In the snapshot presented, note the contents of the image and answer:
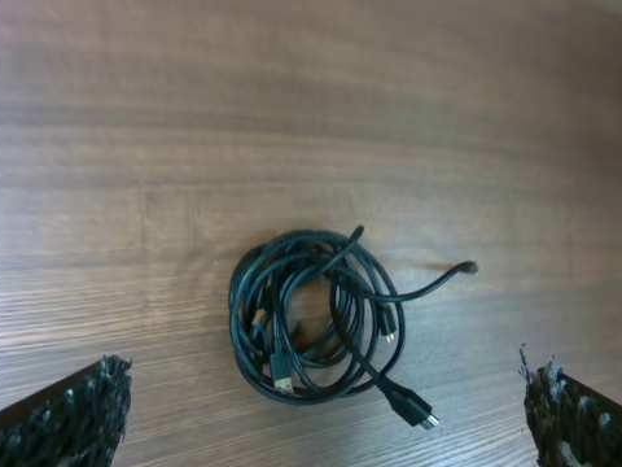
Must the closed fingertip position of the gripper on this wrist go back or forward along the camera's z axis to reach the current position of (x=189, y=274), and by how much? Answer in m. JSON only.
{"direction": "forward", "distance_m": 0.216}

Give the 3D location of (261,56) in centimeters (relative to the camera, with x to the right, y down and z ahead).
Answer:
(-4.1, -14.8, 35.4)

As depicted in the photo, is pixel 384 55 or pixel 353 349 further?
pixel 384 55

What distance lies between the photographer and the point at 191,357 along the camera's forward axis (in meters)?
0.306

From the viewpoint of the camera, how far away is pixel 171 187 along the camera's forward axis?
1.027ft

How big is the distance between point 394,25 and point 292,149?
0.182 metres

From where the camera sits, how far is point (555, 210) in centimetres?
49.6

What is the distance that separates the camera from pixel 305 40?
1.225ft

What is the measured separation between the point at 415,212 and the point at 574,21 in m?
0.408

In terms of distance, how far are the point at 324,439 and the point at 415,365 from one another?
10.7cm

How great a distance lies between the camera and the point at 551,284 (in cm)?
47.8

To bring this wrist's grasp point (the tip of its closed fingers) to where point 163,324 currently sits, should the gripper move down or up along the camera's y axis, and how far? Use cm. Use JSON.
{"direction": "down", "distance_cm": 3.0}

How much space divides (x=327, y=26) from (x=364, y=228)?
189 millimetres

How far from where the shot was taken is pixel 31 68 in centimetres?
28.5

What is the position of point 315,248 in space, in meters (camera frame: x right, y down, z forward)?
(0.004, 0.012, 0.325)

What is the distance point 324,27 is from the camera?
0.383 metres

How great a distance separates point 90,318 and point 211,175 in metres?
0.129

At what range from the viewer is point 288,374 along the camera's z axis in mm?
297

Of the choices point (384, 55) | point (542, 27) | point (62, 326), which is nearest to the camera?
point (62, 326)

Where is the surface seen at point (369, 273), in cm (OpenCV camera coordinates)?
(5.1, 3.4, 36.2)

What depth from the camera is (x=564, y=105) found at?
52.6 centimetres

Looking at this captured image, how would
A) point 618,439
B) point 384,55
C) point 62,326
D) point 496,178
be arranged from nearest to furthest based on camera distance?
point 618,439 → point 62,326 → point 384,55 → point 496,178

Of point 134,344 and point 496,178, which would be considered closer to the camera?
point 134,344

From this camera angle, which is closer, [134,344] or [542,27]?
[134,344]

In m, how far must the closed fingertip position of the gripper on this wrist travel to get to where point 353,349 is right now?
0.228

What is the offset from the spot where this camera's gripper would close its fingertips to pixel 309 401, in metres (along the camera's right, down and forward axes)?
(-0.005, 0.087, 0.208)

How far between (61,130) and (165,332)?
6.02 inches
